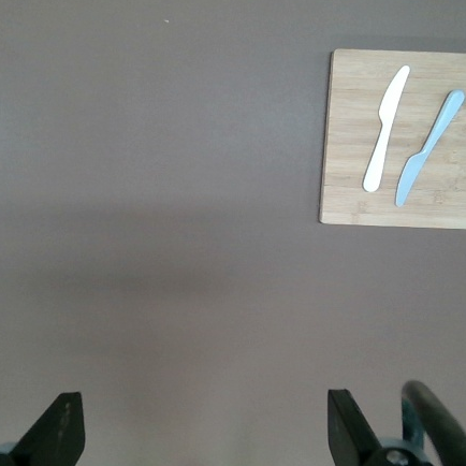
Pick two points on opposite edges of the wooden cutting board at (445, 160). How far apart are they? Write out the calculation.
Real size ≈ 23.6 cm
Edge pixels: (443, 226), (450, 54)
Apparent size = √((450 - 443)² + (226 - 54)²) = 172 px
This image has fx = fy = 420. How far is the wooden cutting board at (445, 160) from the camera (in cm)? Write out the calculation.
Distance from the camera = focal length · real size / apparent size = 420 · 23.6 / 172 = 57.6 cm
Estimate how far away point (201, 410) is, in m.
0.674
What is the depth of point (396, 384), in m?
0.660
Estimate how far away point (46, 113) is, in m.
0.588
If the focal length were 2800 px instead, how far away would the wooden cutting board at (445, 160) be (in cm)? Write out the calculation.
Distance from the camera = focal length · real size / apparent size = 2800 · 23.6 / 172 = 384.2 cm
